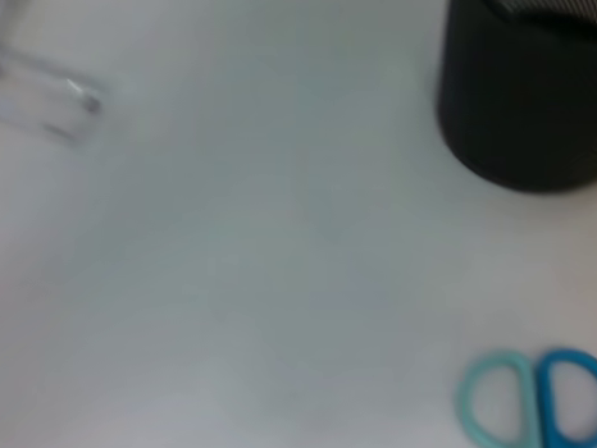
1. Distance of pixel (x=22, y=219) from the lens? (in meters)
From the lens, pixel (x=22, y=219) is about 0.308 m away.
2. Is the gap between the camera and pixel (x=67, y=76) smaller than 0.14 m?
no
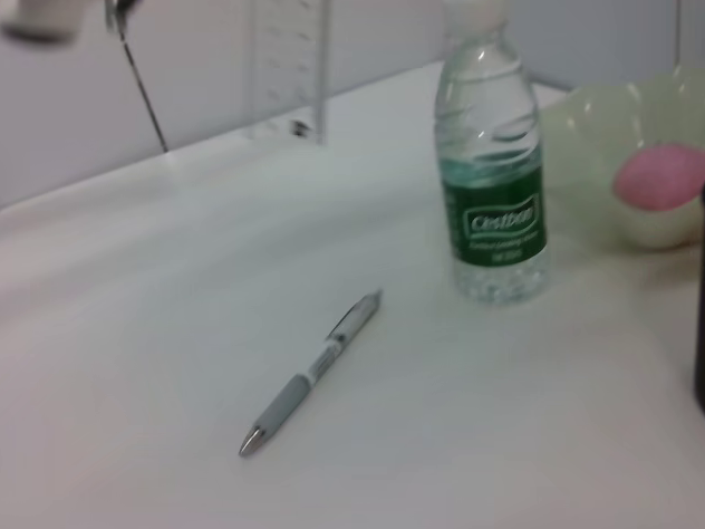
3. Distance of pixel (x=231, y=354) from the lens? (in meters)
From the lens, pixel (x=231, y=354) is about 0.430 m away.
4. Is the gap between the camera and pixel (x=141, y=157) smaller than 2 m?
yes
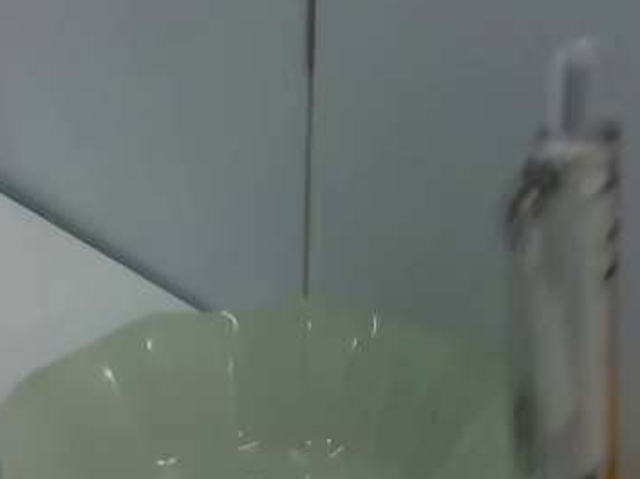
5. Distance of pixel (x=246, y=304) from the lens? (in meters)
From the lens, pixel (x=246, y=304) is about 0.568 m away.
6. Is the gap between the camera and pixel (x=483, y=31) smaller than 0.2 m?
no
